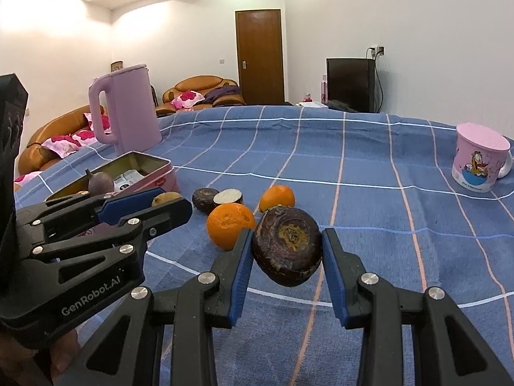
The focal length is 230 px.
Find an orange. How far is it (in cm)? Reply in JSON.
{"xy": [226, 221], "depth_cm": 19.5}
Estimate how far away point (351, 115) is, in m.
0.425
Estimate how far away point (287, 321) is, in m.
0.139
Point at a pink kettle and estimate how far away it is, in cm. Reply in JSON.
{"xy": [130, 107], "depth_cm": 43.5}
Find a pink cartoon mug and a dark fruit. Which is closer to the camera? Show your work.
Pink cartoon mug: pixel (479, 152), depth ~ 24.1 cm
Dark fruit: pixel (286, 240), depth ~ 10.6 cm
Comparison: 10.6 < 24.1
Answer: dark fruit
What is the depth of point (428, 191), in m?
0.271
